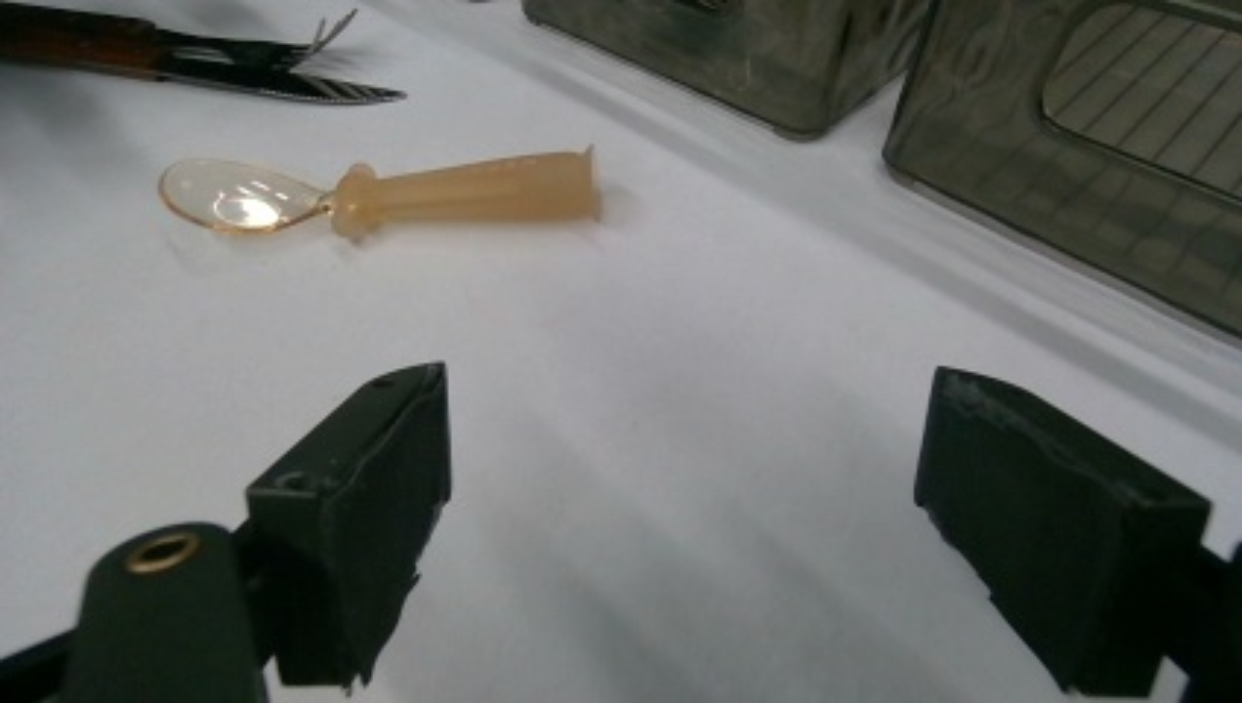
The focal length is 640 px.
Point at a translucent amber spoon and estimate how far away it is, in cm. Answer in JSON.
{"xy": [238, 197], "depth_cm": 19.3}
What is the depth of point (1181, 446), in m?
0.134
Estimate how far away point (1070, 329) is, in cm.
15.4
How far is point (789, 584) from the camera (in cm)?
12.2
